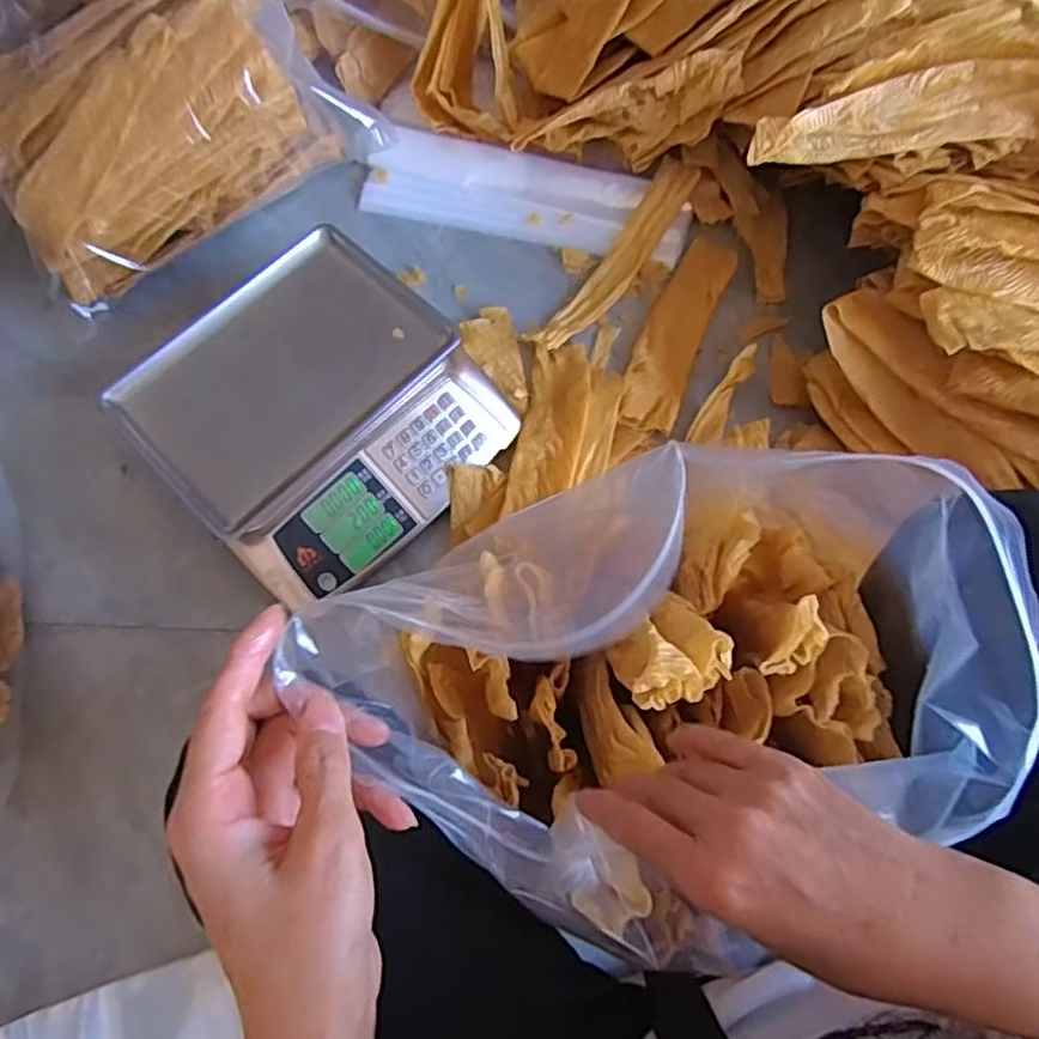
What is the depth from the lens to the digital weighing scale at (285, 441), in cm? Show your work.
Edge pixels: (197, 516), (445, 318)
Actual span across the line of sight ~ 35.7 cm
Apparent span = sqrt((445 - 197)**2 + (516 - 318)**2) = 317 px
Focal length ~ 720 px
Distance from the camera = focal length * actual span / apparent span = 720 * 35.7 / 317 = 81.1 cm
